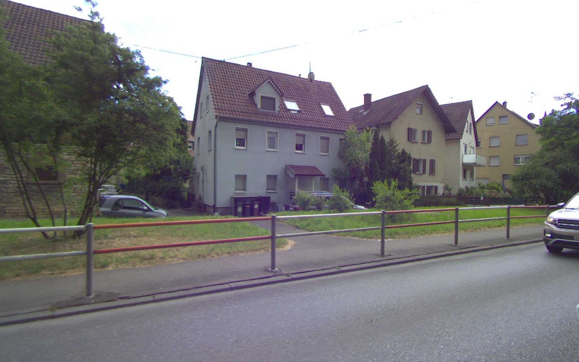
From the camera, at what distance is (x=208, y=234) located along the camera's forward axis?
7251 millimetres

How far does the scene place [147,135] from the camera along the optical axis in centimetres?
623

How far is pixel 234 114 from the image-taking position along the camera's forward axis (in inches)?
769

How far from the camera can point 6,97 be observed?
5826mm

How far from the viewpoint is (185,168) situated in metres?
26.4

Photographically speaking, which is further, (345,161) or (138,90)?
(345,161)

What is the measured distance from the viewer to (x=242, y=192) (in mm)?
20087

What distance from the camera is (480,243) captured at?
772 cm

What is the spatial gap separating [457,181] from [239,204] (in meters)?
25.1

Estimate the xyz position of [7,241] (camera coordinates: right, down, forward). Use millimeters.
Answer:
(-5448, 1128, 6014)

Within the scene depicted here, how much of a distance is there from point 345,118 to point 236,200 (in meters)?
11.2

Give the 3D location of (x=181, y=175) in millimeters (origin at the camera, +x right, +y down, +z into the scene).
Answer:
(-9785, -504, 28021)

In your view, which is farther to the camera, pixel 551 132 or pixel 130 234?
pixel 551 132

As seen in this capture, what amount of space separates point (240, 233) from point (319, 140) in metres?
16.4

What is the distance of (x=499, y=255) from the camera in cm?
667

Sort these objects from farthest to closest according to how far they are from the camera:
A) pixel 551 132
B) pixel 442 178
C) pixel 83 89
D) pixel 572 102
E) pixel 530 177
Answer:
pixel 442 178, pixel 551 132, pixel 572 102, pixel 530 177, pixel 83 89

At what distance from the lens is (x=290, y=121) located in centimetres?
2126

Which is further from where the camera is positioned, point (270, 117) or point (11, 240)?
point (270, 117)

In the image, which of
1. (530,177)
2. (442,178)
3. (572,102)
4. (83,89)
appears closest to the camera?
(83,89)

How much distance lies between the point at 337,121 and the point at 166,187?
14264 mm

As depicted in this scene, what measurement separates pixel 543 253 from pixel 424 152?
22.8 meters

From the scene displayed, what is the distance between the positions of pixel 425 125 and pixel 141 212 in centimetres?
2562

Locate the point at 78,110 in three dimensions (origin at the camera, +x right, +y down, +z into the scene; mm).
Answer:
(-3789, -1225, 5604)
